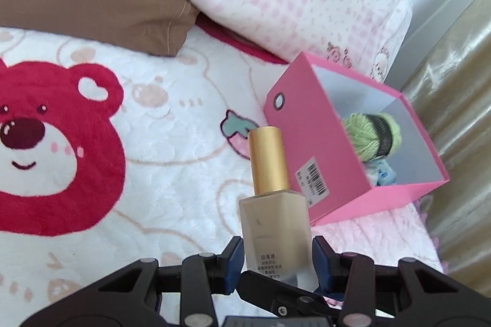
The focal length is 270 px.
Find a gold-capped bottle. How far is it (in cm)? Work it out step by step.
Pixel: (276, 231)
Edge pixels: (239, 209), (305, 201)
Size in pixels = sqrt((305 - 239)**2 + (209 - 201)**2) = 66 px
Real size ~ 4.0 cm
Depth = focal length * real size / size in pixels = 270 * 4.0 / 66 = 16.4 cm
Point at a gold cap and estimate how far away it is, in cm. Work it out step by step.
Pixel: (266, 145)
Edge pixels: (262, 127), (272, 191)
Size in pixels = sqrt((272 - 262)**2 + (191 - 127)**2) = 65 px
Real size ~ 4.1 cm
Depth = focal length * real size / size in pixels = 270 * 4.1 / 65 = 17.0 cm
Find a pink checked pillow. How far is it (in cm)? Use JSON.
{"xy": [343, 9], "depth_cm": 46.6}
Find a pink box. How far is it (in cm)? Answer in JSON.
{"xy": [317, 92], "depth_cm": 30.5}
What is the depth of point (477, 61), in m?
0.624
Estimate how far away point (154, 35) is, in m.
0.302
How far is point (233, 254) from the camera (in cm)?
11.9
